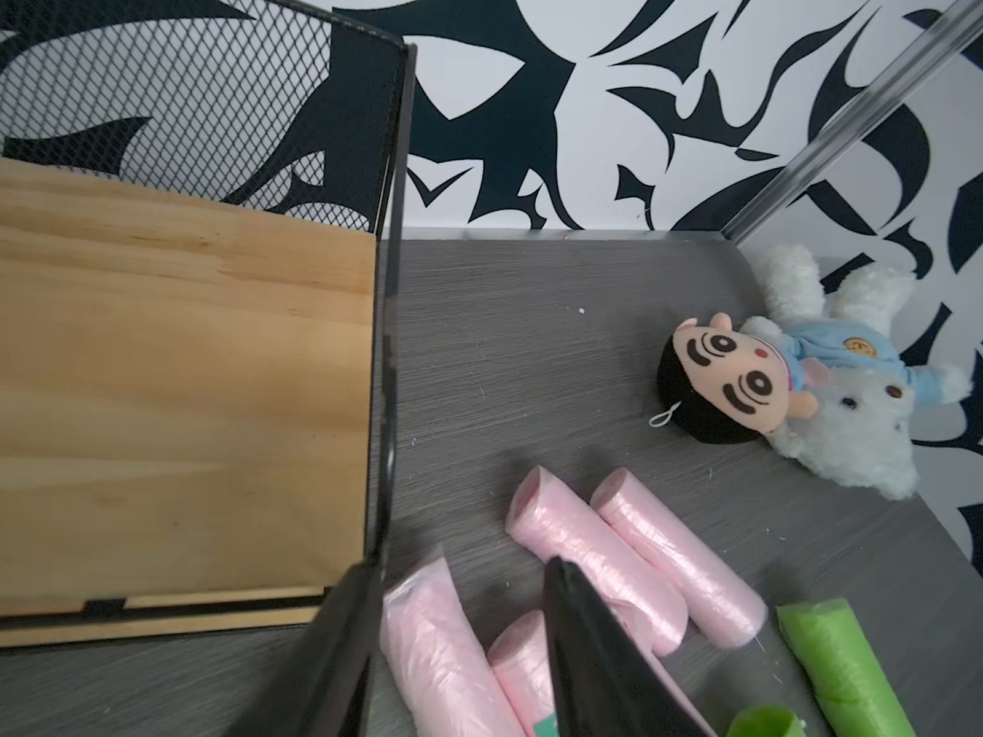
L/R of the doll located at x=730, y=377 w.r.t. gripper: right
remaining stroke from the fingertips to the doll located at x=730, y=377: 27 centimetres
